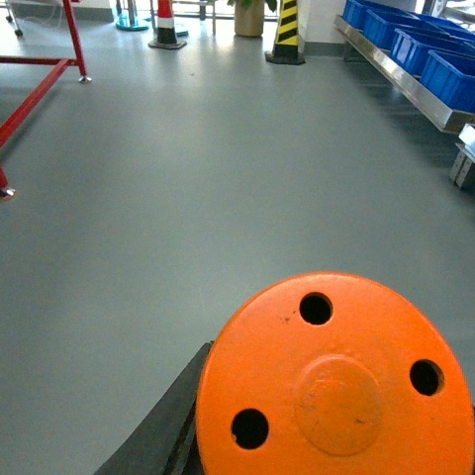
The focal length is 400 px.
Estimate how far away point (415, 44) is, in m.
2.184
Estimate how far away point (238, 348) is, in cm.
6.8
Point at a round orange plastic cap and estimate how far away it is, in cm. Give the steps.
Position in the image: (330, 378)
Edges: (203, 373), (462, 373)
Size in the image = 462 - 203 = 259 px
True size ≈ 4.5 cm
Distance = focal length * true size / size in the image = 400 * 4.5 / 259 = 6.9 cm
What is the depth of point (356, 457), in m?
0.062
